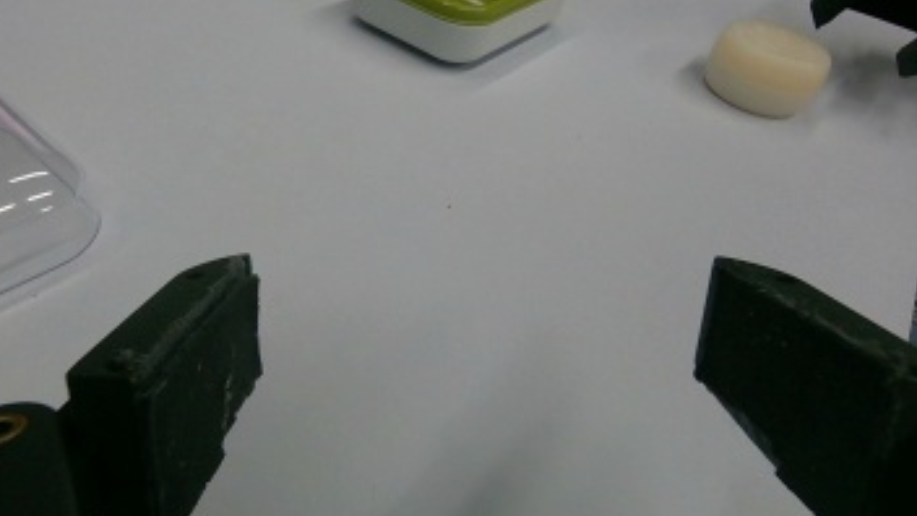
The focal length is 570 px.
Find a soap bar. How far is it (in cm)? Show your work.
Position in the image: (769, 63)
Endpoints: (718, 44), (816, 93)
Size in the image = sqrt((816 - 718)^2 + (93 - 44)^2) = 110 px
True size ≈ 6.2 cm
Depth = focal length * true size / size in the image = 570 * 6.2 / 110 = 32.1 cm
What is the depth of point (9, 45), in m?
0.27
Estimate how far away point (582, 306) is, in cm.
21.6
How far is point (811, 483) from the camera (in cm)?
7.6
